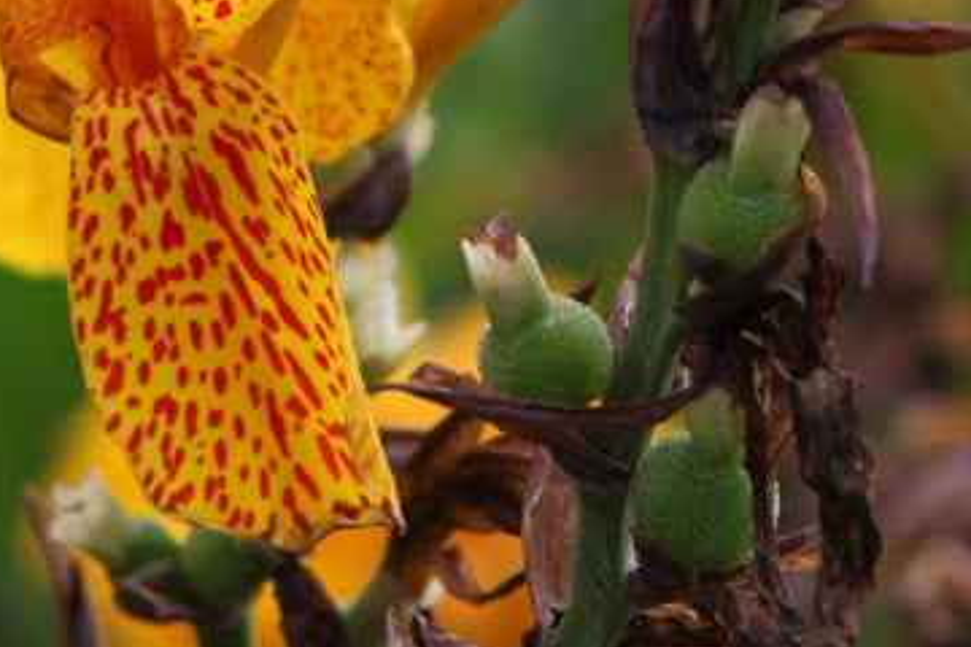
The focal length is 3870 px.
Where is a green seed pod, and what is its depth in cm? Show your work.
Pixel: (694, 505)
Edges: (643, 454), (745, 559)
Span in pixels = √((745 − 643)² + (559 − 454)²) = 146 px
Real span ≈ 1.4 cm
Distance from the camera = focal length × real span ÷ span in pixels = 3870 × 1.4 ÷ 146 = 37.1 cm
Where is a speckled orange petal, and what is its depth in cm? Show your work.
Pixel: (217, 305)
Edges: (152, 79), (292, 548)
Span in pixels = √((292 − 152)² + (548 − 79)²) = 489 px
Real span ≈ 4.8 cm
Distance from the camera = focal length × real span ÷ span in pixels = 3870 × 4.8 ÷ 489 = 38.0 cm
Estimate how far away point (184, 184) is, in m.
0.381
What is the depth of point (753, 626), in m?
0.356
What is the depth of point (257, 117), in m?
0.382
